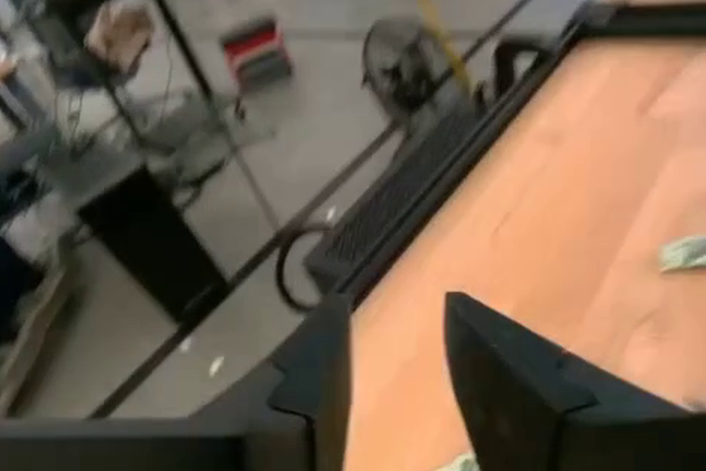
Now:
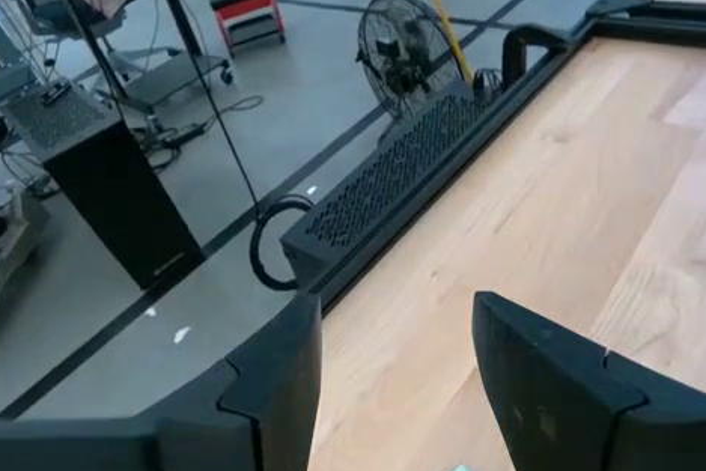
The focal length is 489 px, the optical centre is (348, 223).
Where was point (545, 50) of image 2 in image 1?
[532, 59]
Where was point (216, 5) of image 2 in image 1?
[225, 43]
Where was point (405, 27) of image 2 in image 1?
[405, 51]
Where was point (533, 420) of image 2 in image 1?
on the gripper
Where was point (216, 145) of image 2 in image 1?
[235, 179]
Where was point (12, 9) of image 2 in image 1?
[36, 71]
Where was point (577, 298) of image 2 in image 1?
[572, 288]
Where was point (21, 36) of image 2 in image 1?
[46, 95]
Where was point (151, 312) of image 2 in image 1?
[186, 345]
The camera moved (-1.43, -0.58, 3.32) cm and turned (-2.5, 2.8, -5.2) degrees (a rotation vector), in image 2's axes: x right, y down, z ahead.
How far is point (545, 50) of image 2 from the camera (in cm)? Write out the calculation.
Match in image 1: (532, 59)
Lens distortion: small
With the camera's turn undone = (532, 59) rotated by (2.5, -2.8, 5.2) degrees = (523, 54)
Disparity in x = 523 - 545 = -22 px
Pixels from centre = 523 - 348 = 175 px
Depth = (focal length * move right - pixels from centre * move ahead) / disparity = (489 * (-1.43) - 175 * 3.32) / (-22) = (-699.27 - 581) / (-22) = -1280.27 / (-22) = 58.2 cm
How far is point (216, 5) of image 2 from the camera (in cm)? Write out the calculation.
Match in image 1: (225, 43)
Lens distortion: small
With the camera's turn undone = (225, 43) rotated by (2.5, -2.8, 5.2) degrees = (215, 4)
Disparity in x = 215 - 216 = -1 px, too small to triangulate
Depth by eye: about 284.8 cm
